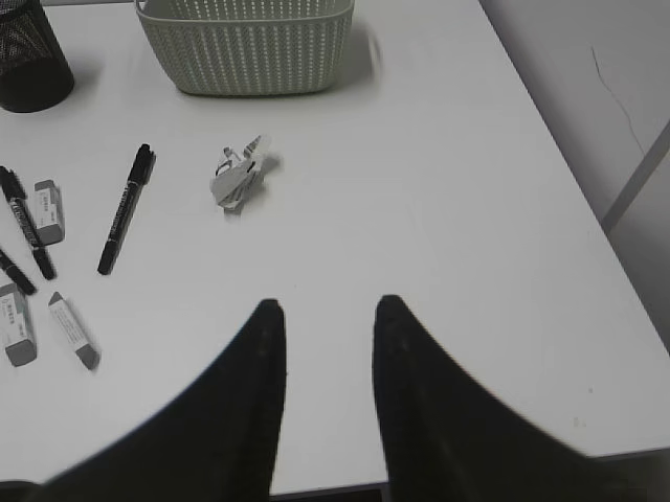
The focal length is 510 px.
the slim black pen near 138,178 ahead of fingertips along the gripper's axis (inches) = 12.6
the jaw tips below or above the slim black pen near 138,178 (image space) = below
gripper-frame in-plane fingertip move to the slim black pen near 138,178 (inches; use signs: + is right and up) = [-6.2, -2.6]
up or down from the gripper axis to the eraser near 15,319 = down
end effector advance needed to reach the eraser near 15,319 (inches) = 7.9
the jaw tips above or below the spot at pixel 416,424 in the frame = above
